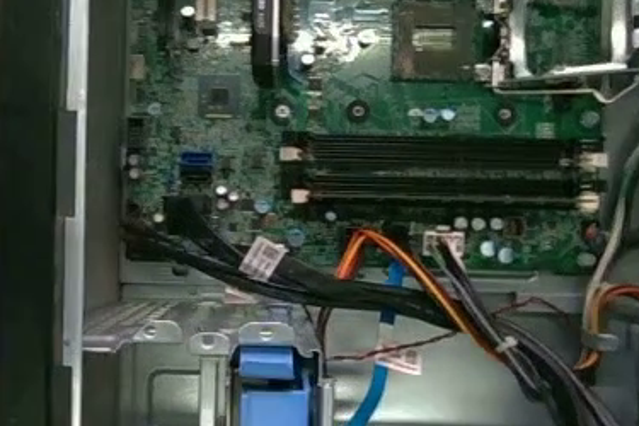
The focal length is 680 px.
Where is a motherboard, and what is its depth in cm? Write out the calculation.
Position in the image: (326, 87)
Edge pixels: (130, 32), (603, 46)
Apparent span = √((603 − 130)² + (46 − 32)²) = 473 px
Actual span ≈ 24.2 cm
Depth = focal length × actual span ÷ apparent span = 680 × 24.2 ÷ 473 = 34.8 cm
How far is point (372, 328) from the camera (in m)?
0.307
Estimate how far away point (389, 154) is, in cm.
34.2
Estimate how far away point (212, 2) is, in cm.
33.8
